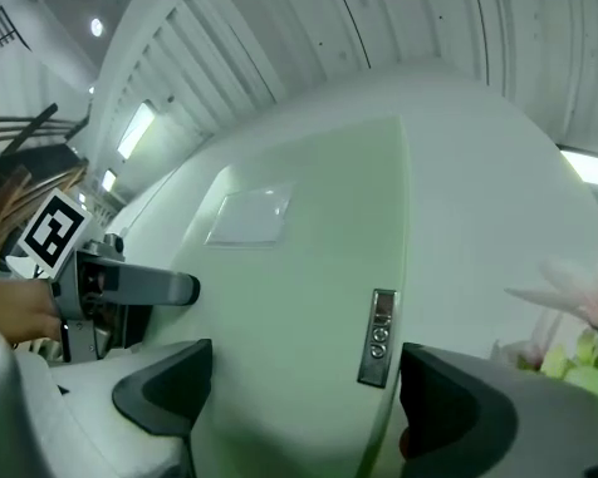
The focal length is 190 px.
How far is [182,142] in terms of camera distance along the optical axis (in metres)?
1.771

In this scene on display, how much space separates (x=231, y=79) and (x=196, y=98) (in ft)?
1.365

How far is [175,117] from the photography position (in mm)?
1529

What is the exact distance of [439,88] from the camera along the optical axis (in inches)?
16.22

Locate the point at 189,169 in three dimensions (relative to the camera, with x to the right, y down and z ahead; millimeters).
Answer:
(-736, -465, 1139)

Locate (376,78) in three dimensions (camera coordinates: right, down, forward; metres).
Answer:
(0.361, -0.770, 0.711)

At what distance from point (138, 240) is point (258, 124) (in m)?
0.897

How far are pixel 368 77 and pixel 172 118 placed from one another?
72.65 inches

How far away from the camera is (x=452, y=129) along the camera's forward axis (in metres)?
0.280

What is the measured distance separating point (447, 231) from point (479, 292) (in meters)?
0.080

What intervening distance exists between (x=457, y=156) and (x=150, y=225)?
1.217 m

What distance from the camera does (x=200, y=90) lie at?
4.286 ft

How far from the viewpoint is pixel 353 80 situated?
823mm

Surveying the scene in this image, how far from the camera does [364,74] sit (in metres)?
0.836

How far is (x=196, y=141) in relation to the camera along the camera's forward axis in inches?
68.62

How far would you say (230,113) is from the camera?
1459 millimetres

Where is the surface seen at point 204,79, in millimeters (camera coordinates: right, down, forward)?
(-791, -1326, 1220)
